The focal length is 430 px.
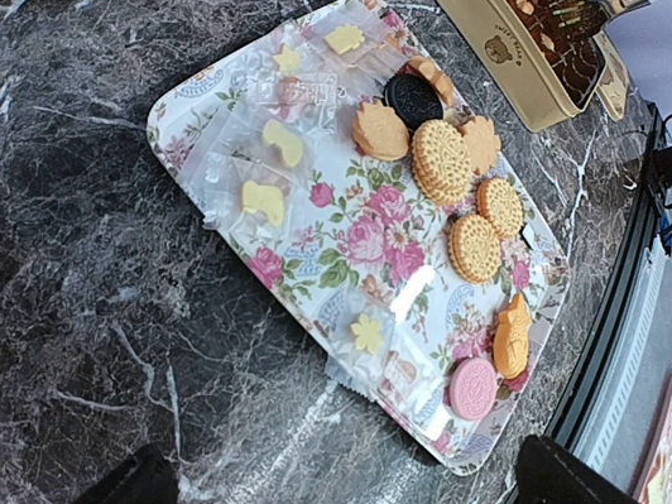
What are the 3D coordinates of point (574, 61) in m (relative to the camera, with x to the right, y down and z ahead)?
(0.246, -0.195, 0.370)

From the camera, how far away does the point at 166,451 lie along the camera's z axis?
0.18 m

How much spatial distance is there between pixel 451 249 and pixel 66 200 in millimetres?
232

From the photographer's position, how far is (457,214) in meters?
0.30

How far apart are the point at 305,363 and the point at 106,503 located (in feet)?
0.54

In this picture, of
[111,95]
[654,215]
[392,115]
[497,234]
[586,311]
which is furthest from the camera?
[654,215]

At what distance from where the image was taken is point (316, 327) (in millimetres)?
230

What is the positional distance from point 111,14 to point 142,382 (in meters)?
0.20

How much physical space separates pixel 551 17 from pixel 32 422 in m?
0.53

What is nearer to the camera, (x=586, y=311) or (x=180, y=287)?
(x=180, y=287)

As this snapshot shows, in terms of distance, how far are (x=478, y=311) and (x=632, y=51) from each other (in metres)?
0.71

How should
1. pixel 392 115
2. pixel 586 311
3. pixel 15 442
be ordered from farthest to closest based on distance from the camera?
1. pixel 586 311
2. pixel 392 115
3. pixel 15 442

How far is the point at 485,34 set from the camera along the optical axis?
1.105 ft

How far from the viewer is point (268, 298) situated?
0.22 m

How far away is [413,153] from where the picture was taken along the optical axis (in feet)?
0.86

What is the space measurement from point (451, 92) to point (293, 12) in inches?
4.91

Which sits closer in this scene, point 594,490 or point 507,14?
point 594,490

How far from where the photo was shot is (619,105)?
52.1 cm

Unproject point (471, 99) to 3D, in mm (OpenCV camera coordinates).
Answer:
(116, -129, 341)

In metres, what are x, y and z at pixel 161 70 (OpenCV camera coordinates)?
(-0.097, -0.100, 0.212)

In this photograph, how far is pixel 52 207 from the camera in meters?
0.17

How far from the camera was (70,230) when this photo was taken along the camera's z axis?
17.8cm

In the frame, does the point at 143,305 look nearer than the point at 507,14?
Yes
